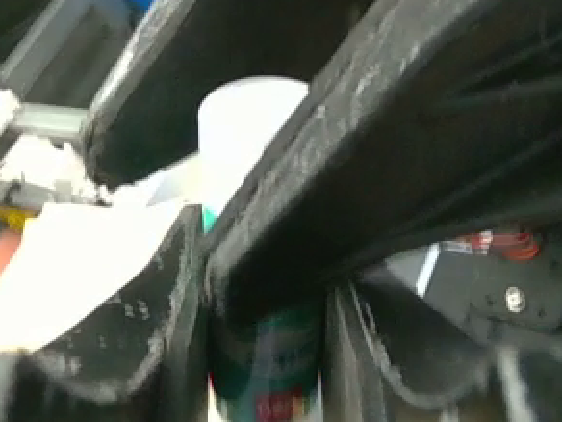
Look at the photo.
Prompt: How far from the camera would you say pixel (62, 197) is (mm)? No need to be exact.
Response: ~898 mm

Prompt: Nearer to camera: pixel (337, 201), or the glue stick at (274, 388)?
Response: pixel (337, 201)

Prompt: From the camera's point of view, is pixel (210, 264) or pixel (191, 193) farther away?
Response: pixel (191, 193)

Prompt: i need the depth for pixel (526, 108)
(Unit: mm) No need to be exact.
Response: ~110 mm

